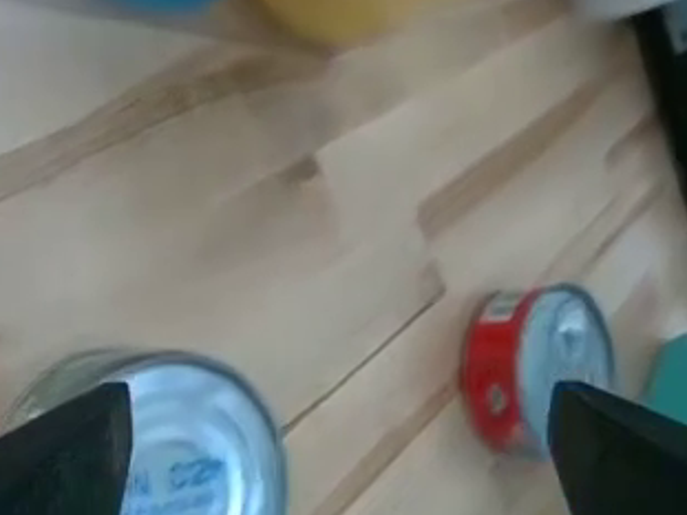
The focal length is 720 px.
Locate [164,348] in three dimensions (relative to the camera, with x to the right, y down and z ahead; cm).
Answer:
(-6.0, 3.0, 23.3)

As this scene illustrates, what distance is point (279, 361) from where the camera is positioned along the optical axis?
266 millimetres

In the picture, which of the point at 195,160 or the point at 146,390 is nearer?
the point at 146,390

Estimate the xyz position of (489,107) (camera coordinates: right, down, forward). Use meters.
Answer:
(0.074, -0.077, 0.380)

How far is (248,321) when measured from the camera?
0.847 ft

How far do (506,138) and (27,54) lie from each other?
25.4cm

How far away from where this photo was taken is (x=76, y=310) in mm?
213

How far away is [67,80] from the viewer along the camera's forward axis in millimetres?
219

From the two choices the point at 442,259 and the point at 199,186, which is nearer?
the point at 199,186

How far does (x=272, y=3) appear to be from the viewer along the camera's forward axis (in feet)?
0.867

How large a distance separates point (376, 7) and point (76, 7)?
0.336ft

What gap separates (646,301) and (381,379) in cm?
25.6

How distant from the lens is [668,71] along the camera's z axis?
1.681 feet

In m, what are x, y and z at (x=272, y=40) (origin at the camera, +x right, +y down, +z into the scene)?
(-0.028, -0.084, 0.280)

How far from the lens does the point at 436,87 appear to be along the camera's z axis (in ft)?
1.152

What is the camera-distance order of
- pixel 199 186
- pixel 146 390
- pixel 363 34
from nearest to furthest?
pixel 146 390
pixel 199 186
pixel 363 34

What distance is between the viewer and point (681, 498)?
3.18 inches

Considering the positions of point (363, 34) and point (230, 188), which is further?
point (363, 34)

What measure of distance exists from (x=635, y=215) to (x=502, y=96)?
15.3 cm

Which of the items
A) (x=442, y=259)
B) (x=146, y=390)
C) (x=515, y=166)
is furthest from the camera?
(x=515, y=166)

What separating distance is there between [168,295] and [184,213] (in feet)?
0.095

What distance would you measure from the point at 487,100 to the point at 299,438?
0.206 meters

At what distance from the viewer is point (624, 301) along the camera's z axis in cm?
46.1
